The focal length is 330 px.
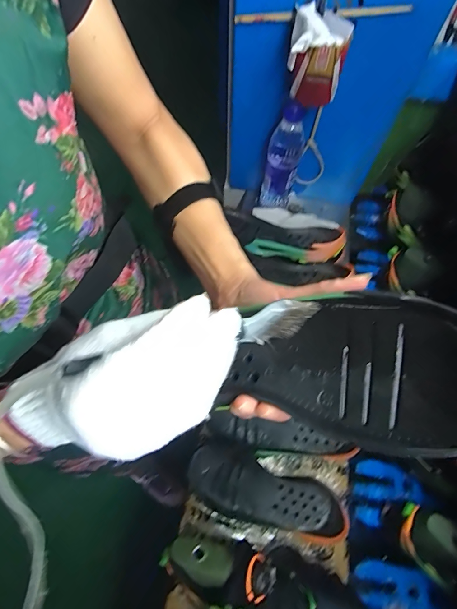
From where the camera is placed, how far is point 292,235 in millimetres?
625

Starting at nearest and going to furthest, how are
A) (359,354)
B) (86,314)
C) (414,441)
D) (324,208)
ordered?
(414,441) < (359,354) < (86,314) < (324,208)

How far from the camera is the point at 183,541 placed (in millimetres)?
389

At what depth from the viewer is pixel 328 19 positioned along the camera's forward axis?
42.7cm

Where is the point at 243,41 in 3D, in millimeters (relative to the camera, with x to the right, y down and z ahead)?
(27, -476, 598)

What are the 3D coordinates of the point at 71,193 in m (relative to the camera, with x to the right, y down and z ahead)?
(-0.100, -0.071, 0.211)

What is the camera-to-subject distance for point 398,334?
203 mm

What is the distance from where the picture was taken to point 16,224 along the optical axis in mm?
183

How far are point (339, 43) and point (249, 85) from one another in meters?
0.263

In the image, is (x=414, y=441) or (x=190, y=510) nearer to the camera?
(x=414, y=441)

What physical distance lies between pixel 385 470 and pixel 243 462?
0.255m

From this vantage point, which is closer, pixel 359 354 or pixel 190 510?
pixel 359 354

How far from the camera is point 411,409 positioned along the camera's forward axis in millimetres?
180

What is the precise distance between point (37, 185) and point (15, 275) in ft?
0.180

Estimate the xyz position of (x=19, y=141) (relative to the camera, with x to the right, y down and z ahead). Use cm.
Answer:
(-10.9, -8.5, 17.2)

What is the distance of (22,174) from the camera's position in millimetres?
177

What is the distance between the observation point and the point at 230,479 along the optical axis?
1.613 ft

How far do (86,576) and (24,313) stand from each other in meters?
1.099

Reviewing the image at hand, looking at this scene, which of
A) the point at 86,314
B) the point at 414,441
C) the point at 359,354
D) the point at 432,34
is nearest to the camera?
the point at 414,441

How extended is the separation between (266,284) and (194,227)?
101 mm

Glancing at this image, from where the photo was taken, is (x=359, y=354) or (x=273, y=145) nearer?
(x=359, y=354)

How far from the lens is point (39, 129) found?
18.0 centimetres
